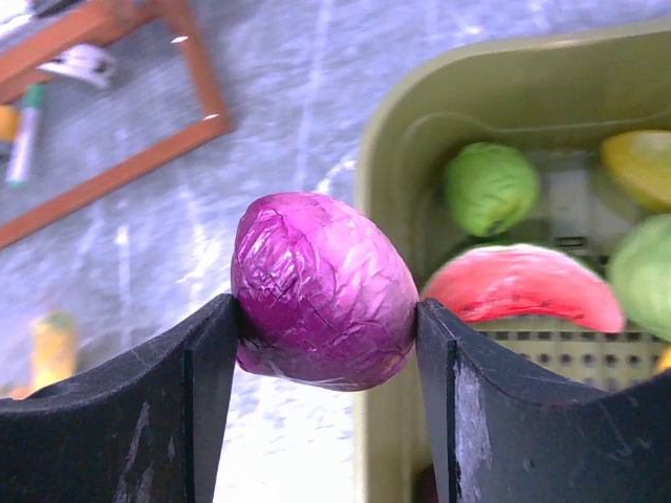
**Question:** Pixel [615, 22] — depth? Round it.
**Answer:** 39 cm

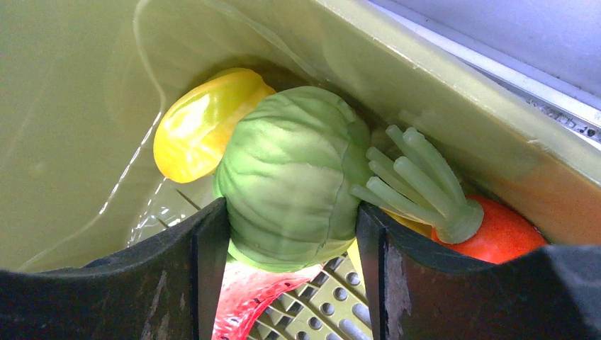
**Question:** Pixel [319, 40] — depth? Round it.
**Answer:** 10 cm

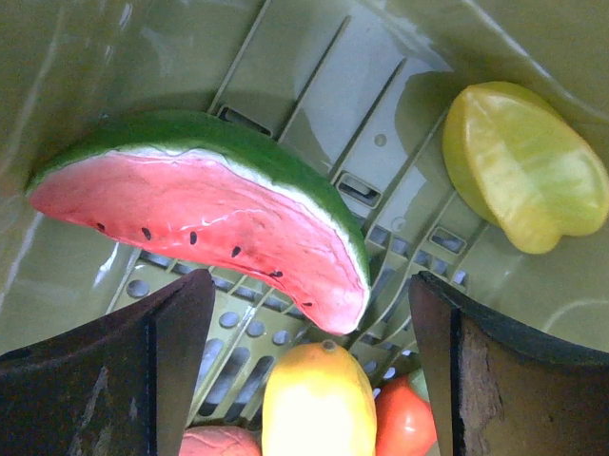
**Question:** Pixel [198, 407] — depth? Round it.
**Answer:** 23 cm

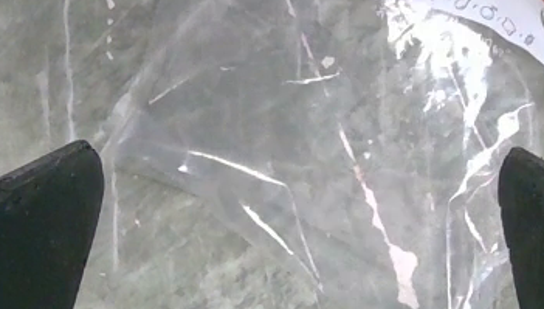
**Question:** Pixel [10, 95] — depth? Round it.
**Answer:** 35 cm

